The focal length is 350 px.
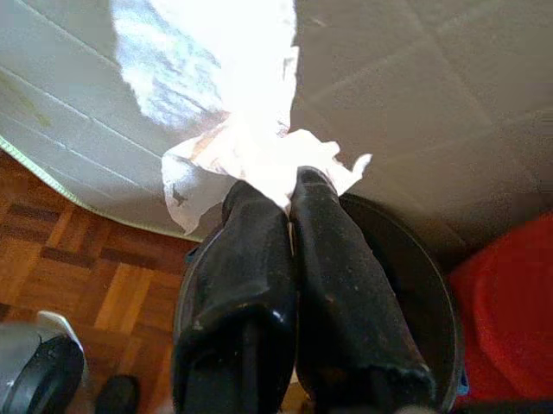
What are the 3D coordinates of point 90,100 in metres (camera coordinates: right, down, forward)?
(-0.184, -0.104, 0.346)

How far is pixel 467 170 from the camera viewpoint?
1.034 ft

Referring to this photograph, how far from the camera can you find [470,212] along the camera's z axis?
37.7 centimetres

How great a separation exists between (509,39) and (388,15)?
7.2 centimetres

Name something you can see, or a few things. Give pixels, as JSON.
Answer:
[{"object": "crumpled white tissue", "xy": [245, 143]}]

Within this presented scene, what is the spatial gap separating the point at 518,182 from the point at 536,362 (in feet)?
0.498

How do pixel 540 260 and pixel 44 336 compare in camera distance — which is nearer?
pixel 540 260

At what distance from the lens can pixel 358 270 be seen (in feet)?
0.193

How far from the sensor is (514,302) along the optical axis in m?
0.293

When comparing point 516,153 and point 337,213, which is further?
point 516,153

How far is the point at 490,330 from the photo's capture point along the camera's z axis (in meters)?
0.321

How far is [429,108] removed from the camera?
0.852ft

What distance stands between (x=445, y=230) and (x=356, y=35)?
0.296 m

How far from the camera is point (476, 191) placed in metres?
0.341

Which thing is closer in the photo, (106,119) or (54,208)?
(106,119)

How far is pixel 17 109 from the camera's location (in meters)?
0.395

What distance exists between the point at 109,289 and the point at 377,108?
2.128ft

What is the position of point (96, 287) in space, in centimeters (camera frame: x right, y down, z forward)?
(-36.2, 17.0, 70.6)
